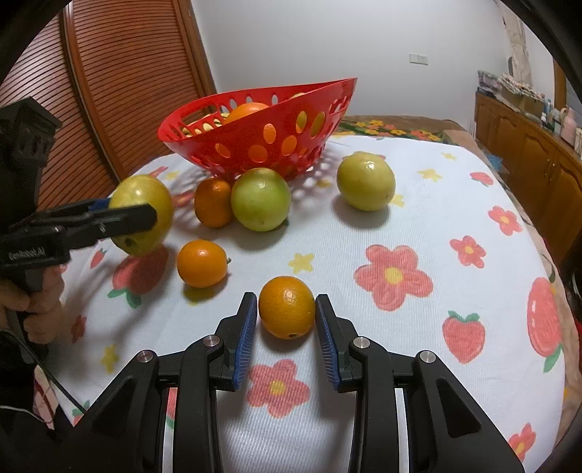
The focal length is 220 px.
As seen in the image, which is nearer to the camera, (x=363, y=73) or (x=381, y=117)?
(x=381, y=117)

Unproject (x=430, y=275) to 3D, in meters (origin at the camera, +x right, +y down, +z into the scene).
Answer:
(0.100, 0.024, 0.130)

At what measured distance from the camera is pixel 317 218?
19.3 centimetres

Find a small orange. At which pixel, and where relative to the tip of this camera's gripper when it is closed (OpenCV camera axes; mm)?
(287, 307), offset (0, -3, -21)

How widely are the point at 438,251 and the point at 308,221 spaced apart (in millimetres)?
111

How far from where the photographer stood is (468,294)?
0.111 m

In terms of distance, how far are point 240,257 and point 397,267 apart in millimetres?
119

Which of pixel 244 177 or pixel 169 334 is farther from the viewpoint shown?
pixel 244 177

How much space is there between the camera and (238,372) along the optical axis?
7.0 cm

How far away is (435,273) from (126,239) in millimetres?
219

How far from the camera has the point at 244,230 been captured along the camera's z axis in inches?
7.84

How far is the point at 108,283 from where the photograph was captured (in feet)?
0.598

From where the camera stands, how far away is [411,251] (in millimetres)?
148

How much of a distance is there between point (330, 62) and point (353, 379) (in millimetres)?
2118

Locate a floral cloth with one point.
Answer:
(418, 237)

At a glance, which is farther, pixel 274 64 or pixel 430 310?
pixel 274 64

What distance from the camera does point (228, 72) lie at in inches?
65.63

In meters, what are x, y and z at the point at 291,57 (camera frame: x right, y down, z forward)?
(0.054, -1.608, 1.472)

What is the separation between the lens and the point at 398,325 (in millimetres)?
114

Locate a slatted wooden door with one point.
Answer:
(109, 91)
